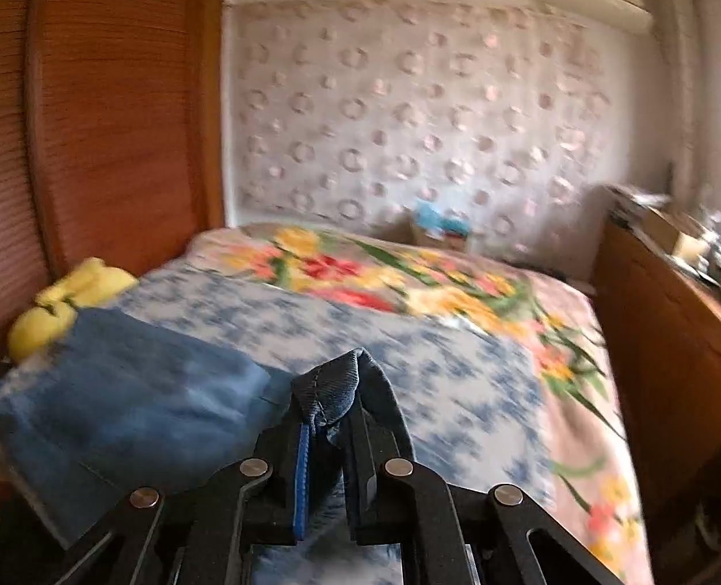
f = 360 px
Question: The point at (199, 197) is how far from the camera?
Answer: 51.4 inches, roughly.

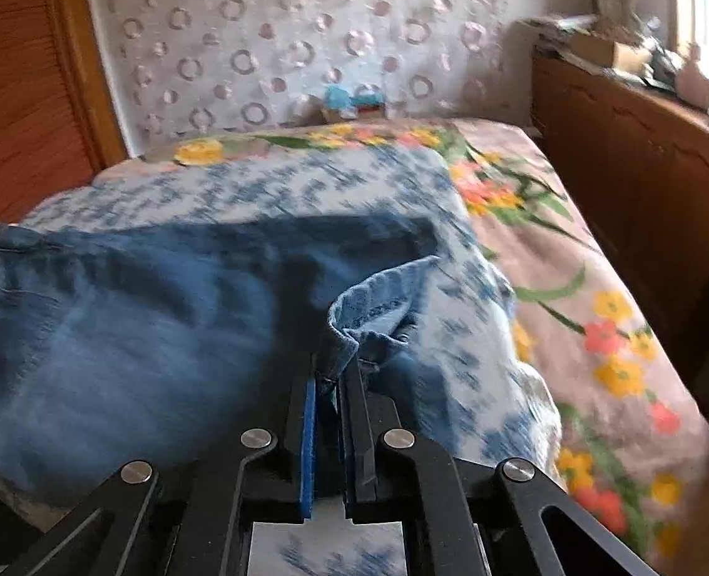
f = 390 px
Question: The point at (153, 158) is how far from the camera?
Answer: 50.5 inches, roughly.

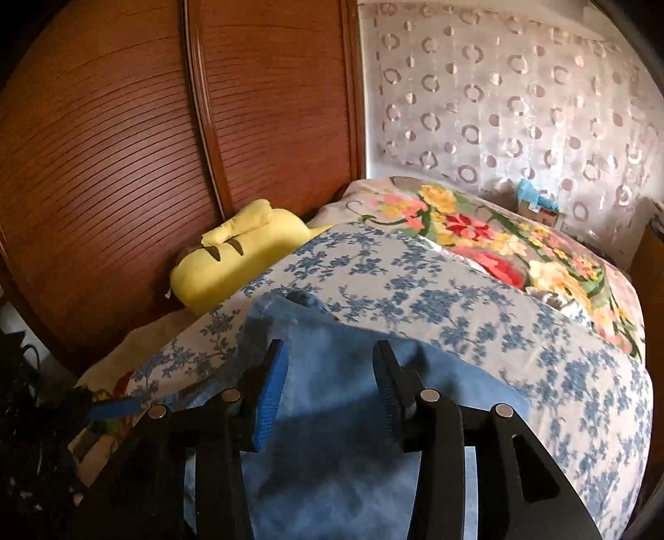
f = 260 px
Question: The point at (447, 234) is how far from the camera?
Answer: 35.4 inches, roughly.

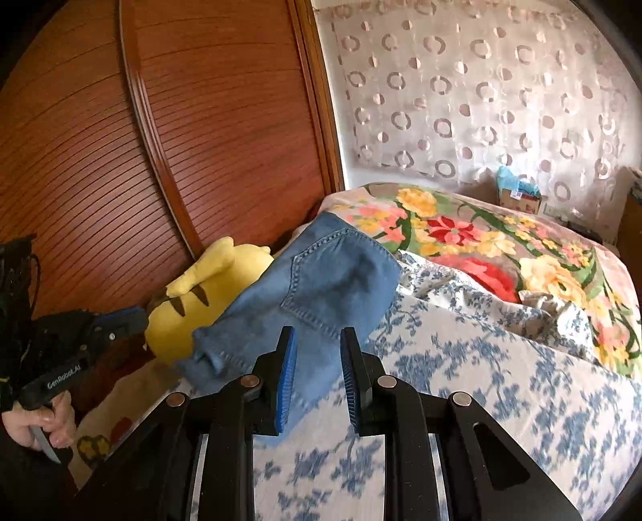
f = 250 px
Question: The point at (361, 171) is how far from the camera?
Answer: 75.7 inches, roughly.

